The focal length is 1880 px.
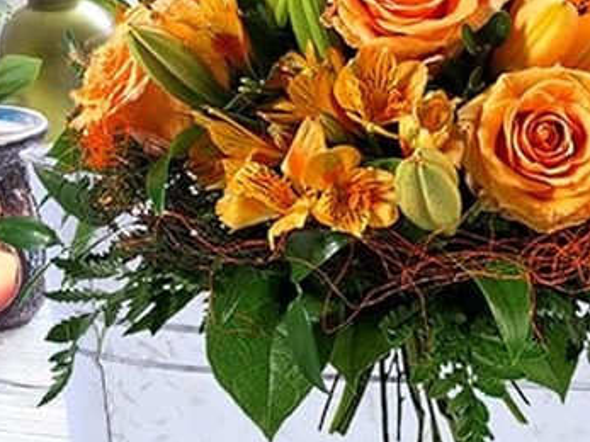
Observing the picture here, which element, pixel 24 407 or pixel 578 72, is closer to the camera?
pixel 578 72

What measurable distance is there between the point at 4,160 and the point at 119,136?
330 millimetres

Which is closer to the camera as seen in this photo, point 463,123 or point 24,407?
point 463,123

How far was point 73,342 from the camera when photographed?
91 centimetres

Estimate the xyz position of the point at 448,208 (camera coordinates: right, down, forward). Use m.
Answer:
(0.06, -0.01, 0.79)

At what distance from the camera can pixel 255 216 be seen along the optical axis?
81 cm

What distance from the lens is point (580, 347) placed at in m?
0.86

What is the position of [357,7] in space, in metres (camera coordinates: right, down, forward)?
(0.03, -0.09, 0.80)

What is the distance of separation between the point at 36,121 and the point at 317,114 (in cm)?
45

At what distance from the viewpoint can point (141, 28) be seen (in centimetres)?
85

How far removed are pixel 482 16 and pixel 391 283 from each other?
0.12m

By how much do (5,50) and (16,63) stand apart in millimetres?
82

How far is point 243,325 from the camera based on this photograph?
0.85 meters

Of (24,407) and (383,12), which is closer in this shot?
(383,12)

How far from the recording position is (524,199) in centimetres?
78

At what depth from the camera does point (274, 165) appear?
32.6 inches

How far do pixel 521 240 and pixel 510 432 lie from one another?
130mm

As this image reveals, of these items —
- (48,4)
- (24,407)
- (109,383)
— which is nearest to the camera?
(109,383)

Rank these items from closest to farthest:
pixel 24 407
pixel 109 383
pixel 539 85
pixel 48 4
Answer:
pixel 539 85
pixel 109 383
pixel 24 407
pixel 48 4

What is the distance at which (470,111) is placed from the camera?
0.79m

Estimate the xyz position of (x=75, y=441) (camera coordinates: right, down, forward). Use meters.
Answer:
(-0.12, 0.12, 0.98)

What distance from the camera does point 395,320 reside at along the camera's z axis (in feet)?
2.72

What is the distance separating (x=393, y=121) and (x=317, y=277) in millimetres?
82
